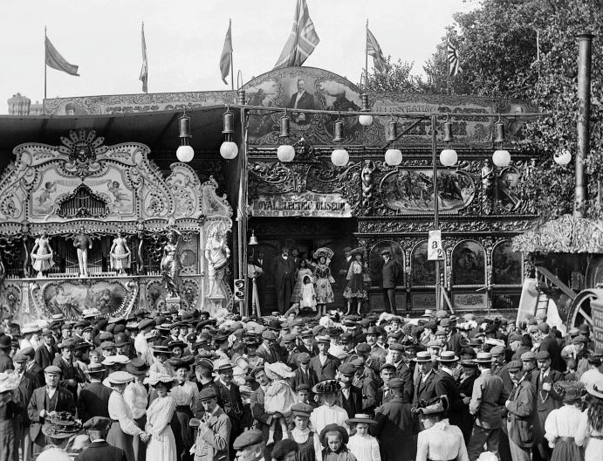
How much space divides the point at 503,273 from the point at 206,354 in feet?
61.0

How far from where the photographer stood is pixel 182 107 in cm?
2810

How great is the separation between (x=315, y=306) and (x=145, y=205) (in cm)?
534

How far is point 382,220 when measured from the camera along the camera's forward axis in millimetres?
30725

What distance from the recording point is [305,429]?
10715 millimetres

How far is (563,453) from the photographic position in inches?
443

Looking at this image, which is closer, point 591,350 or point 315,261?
point 591,350

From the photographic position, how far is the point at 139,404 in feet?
41.4

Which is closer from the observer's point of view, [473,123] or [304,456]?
[304,456]

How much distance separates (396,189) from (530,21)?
1019 centimetres

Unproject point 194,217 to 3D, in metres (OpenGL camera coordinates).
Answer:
(-2.85, 0.34, -28.65)

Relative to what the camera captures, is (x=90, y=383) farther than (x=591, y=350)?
No

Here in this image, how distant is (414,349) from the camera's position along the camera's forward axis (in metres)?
16.9

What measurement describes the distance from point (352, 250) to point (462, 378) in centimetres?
1635

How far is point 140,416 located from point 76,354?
2899 mm

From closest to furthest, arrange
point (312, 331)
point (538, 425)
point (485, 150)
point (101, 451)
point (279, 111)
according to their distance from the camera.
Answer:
point (101, 451), point (538, 425), point (312, 331), point (279, 111), point (485, 150)

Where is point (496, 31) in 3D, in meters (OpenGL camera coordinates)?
(6.89, 7.03, -38.13)

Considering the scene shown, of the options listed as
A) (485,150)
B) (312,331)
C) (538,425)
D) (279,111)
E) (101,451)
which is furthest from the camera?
(485,150)

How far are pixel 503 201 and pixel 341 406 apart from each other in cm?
2000

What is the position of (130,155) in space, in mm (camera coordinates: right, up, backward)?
(-4555, 1988, -28758)

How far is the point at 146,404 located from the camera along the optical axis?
41.8 ft

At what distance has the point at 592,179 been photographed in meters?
26.4

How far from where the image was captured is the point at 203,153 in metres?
29.6
